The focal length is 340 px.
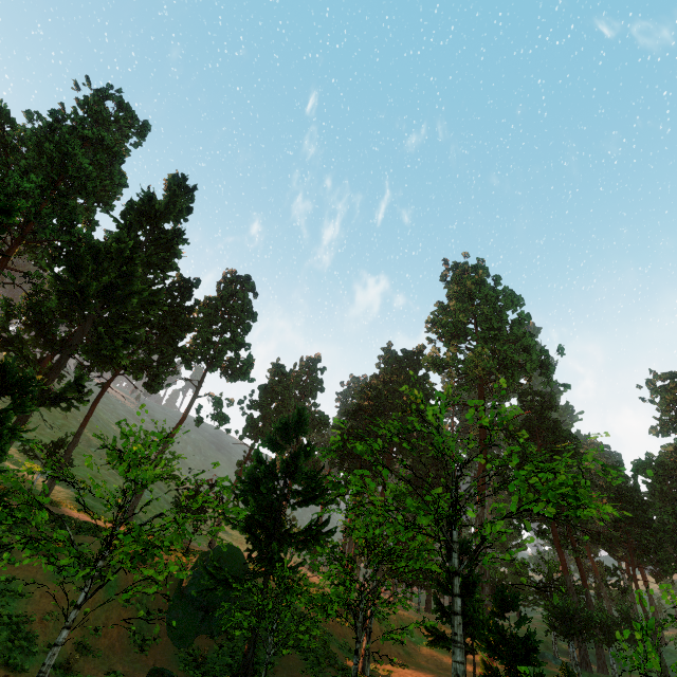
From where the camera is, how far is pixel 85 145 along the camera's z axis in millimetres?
30750

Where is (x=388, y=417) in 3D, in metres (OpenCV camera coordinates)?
(8.41, 13.19, 56.66)

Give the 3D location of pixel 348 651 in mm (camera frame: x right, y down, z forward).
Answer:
(735, 22855, 24750)

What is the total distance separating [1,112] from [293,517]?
6847 cm

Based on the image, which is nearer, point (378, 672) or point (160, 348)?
point (378, 672)

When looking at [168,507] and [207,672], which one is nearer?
[207,672]

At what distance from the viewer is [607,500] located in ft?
159

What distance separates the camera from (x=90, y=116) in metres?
35.5

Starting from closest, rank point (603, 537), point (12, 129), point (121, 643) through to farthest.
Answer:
point (121, 643)
point (12, 129)
point (603, 537)

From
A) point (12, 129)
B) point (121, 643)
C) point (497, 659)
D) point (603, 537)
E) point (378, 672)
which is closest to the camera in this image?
point (497, 659)

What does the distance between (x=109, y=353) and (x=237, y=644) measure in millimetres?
21652

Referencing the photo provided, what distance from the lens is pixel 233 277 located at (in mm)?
44188

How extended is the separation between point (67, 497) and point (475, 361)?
150 ft

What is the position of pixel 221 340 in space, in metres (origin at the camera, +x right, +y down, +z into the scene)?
(-13.65, 0.19, 39.53)

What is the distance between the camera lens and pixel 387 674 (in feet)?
75.1

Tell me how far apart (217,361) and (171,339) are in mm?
4939

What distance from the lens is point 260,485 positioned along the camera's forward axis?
63.3 feet

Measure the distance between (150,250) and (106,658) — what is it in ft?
95.0

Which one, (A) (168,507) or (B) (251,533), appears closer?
(B) (251,533)

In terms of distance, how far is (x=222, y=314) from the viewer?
42.2 m

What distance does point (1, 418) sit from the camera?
11578mm

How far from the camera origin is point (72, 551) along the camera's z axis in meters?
7.93

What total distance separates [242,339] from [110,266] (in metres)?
15.1
